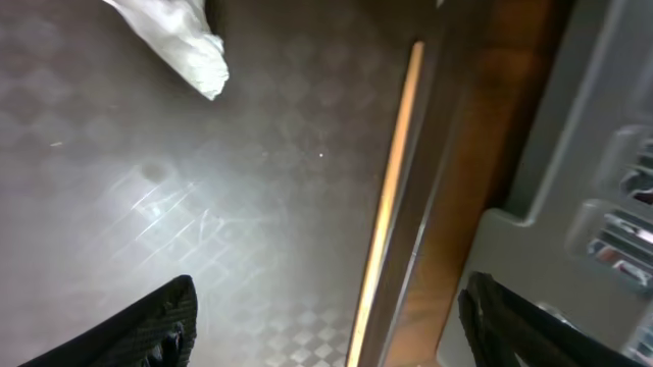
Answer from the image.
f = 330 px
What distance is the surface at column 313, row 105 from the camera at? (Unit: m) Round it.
Approximately 0.16 metres.
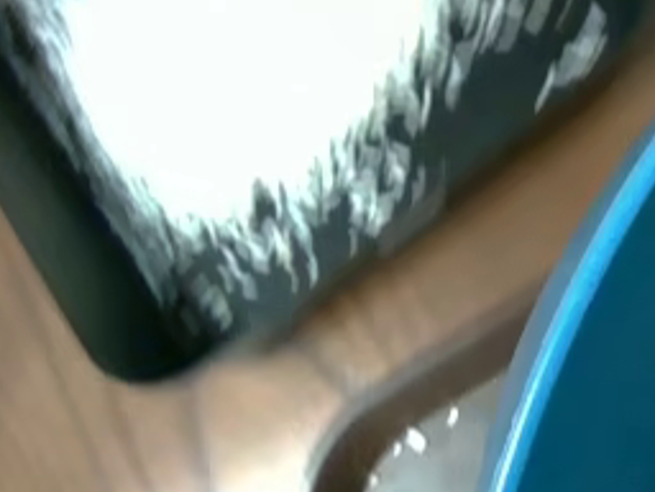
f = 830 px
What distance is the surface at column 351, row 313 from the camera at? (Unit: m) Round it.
Approximately 0.26 metres.
